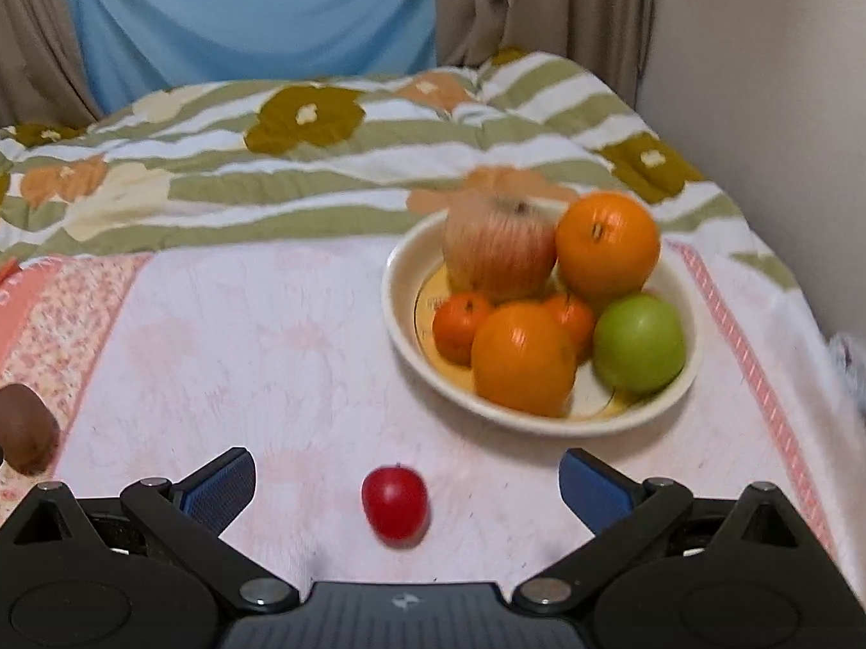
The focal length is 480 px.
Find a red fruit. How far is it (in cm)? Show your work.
Position in the image: (394, 504)
Endpoints: (363, 512), (429, 502)
Span in pixels = √((429 − 363)² + (512 − 502)²) = 67 px
Real span ≈ 3.0 cm
Depth = focal length × real span / span in pixels = 480 × 3.0 / 67 = 21.5 cm
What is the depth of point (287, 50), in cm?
125.1
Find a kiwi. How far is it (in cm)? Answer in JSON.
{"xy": [20, 428], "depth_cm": 21.8}
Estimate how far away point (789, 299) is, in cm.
27.9
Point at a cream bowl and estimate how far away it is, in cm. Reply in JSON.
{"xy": [403, 317], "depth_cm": 28.0}
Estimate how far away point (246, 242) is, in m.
0.68
